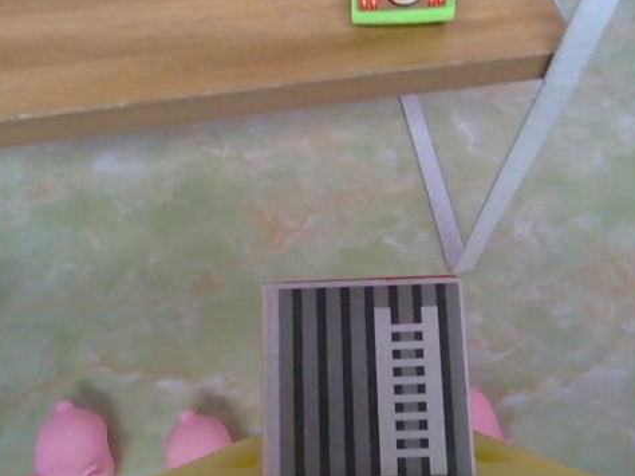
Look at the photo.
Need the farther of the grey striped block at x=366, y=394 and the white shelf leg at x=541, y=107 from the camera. white shelf leg
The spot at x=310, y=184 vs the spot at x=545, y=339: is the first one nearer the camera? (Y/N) N.
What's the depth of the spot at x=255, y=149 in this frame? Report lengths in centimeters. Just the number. 34.0
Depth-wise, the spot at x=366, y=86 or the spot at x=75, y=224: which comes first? spot at x=366, y=86
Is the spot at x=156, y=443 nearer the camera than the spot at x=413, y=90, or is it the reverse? spot at x=413, y=90
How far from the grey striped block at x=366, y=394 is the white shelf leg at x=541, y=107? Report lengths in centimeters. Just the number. 14.0
